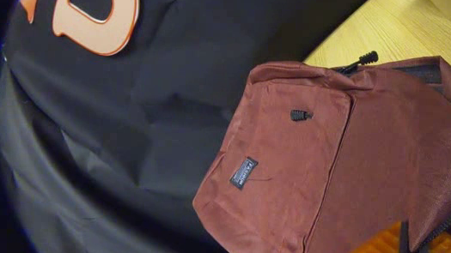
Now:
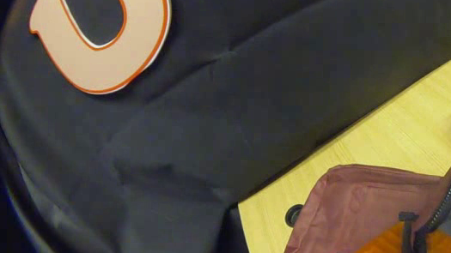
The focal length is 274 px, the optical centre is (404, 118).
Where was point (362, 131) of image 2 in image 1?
[338, 32]
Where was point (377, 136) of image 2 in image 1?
[348, 33]
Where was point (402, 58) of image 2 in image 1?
out of view
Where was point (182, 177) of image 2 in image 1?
[189, 102]
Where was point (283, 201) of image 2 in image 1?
hidden
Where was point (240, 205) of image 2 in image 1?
hidden
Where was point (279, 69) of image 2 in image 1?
out of view
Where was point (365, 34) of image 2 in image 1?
out of view
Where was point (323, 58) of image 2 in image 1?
out of view
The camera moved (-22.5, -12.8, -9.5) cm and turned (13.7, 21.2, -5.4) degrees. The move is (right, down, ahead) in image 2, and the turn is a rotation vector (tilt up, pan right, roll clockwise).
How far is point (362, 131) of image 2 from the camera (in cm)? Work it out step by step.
Same point in image 1: (338, 32)
Lens distortion: too large to triangulate
Estimated depth ≈ 56.5 cm
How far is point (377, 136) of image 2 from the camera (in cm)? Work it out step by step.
Same point in image 1: (348, 33)
Lens distortion: too large to triangulate
Estimated depth ≈ 54.8 cm
